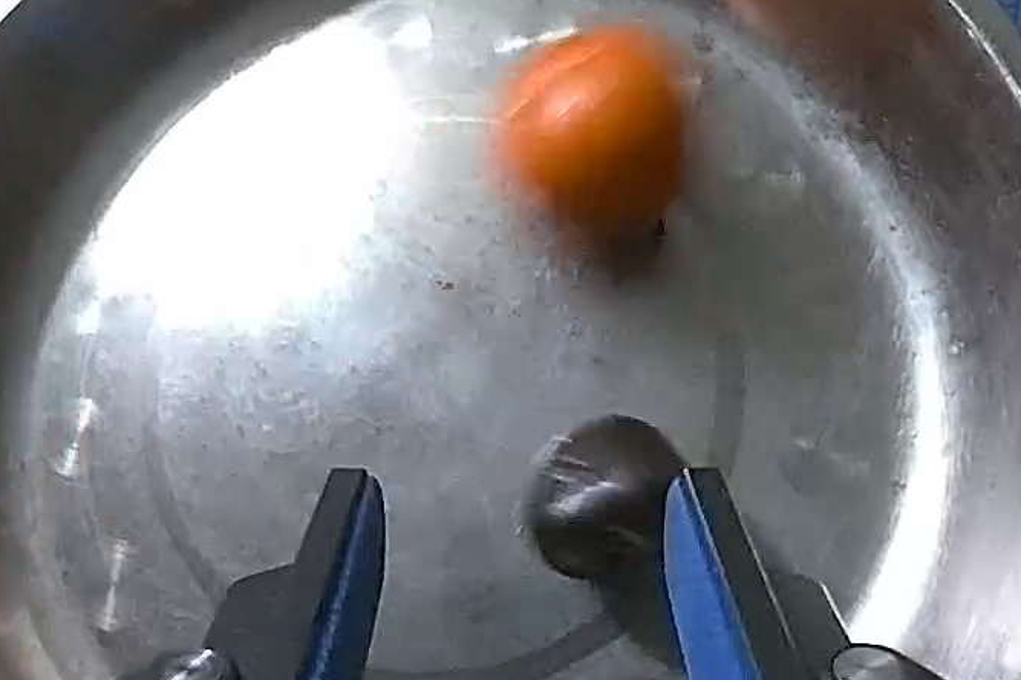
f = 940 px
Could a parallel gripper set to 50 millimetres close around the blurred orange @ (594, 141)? Yes.
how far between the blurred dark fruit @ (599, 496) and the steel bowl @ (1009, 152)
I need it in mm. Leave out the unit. 88
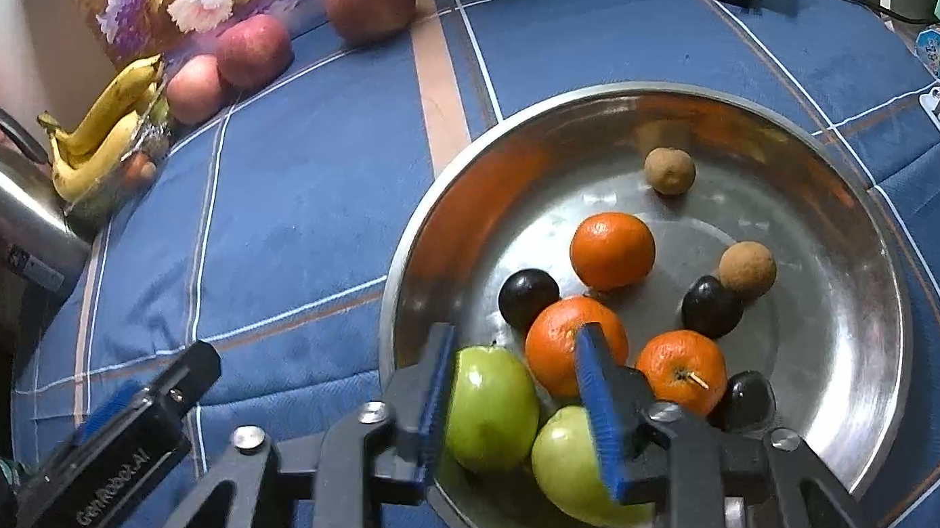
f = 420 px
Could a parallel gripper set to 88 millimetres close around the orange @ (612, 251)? Yes.
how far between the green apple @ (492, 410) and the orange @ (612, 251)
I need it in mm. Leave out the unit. 75
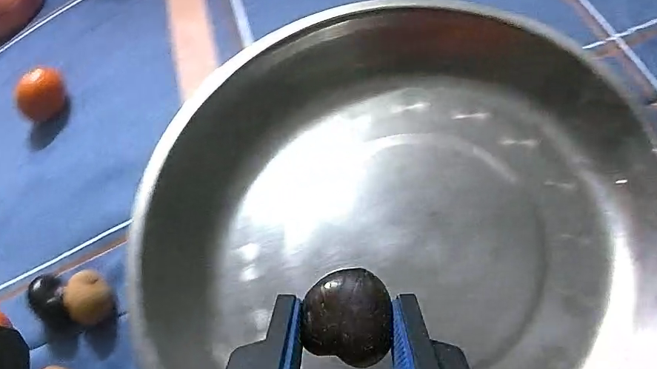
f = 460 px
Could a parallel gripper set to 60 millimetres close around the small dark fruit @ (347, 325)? Yes.
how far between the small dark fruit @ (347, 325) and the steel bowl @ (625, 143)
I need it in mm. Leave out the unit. 147
